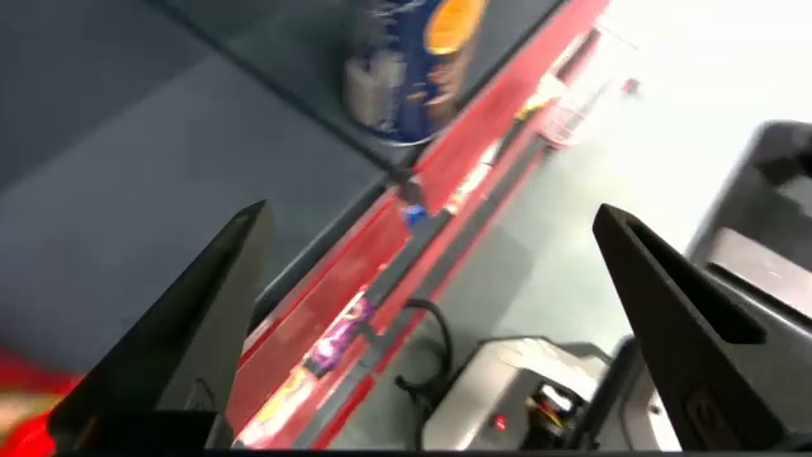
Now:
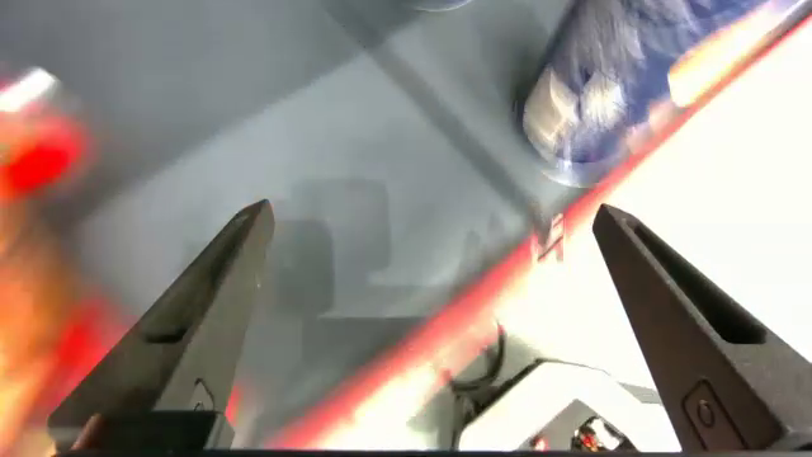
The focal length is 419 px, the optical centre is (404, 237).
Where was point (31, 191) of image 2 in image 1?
out of view
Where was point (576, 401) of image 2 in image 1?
[524, 371]
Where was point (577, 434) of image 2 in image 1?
[531, 403]
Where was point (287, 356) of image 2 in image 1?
hidden
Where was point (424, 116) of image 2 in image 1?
[271, 102]
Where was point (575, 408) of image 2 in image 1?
[524, 378]
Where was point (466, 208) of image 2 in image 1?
[323, 176]
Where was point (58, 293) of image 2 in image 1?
out of view
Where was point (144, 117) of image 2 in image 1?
out of view
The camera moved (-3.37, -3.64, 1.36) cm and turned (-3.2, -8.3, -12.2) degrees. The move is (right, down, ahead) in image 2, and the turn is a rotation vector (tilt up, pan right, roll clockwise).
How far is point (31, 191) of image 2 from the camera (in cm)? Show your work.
Match in image 1: out of view, so can't triangulate
Depth by eye ≈ 20.4 cm
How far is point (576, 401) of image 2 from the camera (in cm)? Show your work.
Match in image 1: (524, 371)
Lens distortion: small
Without the rotation = (524, 371) rotated by (3.2, 8.3, 12.2) degrees = (559, 381)
Shift in y = 381 - 401 = -20 px
Pixels from centre = 381 - 237 = 144 px
Depth = (focal length * move down - pixels from centre * move ahead) / shift = (419 * (-3.64) - 144 * 1.36) / (-20) = (-1525.16 - 195.84) / (-20) = -1721 / (-20) = 86.0 cm
